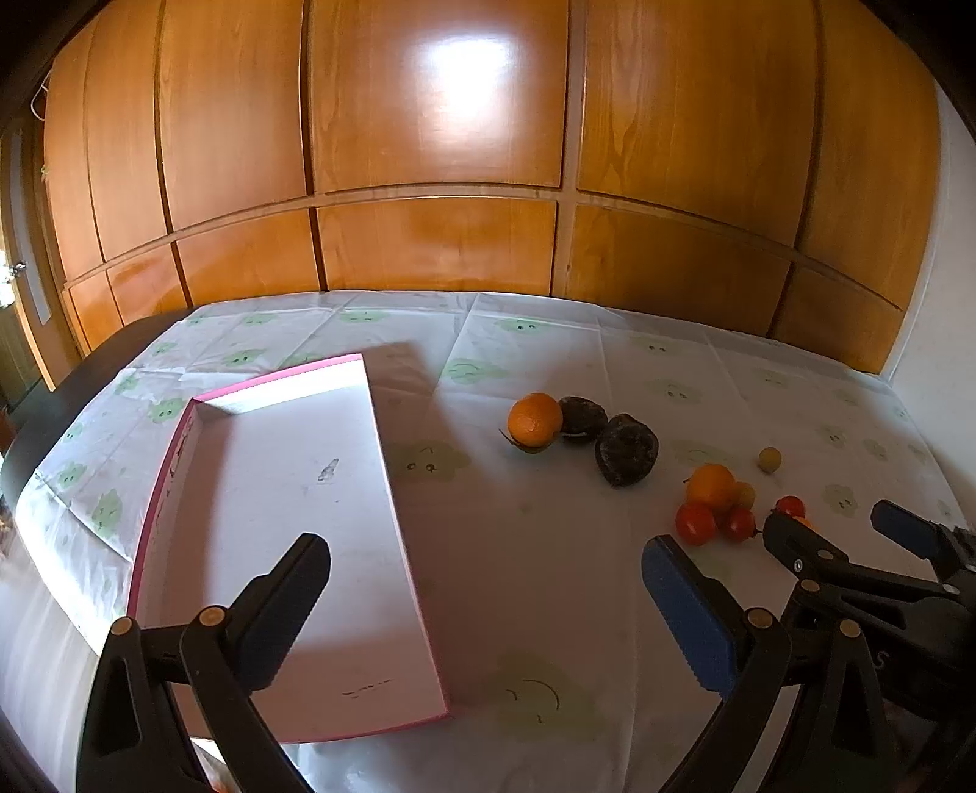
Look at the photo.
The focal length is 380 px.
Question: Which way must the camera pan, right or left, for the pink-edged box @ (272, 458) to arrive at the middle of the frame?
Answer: left

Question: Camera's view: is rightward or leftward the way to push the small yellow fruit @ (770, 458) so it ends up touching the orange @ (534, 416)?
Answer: leftward

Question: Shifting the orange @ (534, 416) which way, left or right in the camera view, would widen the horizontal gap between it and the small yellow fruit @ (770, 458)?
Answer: left

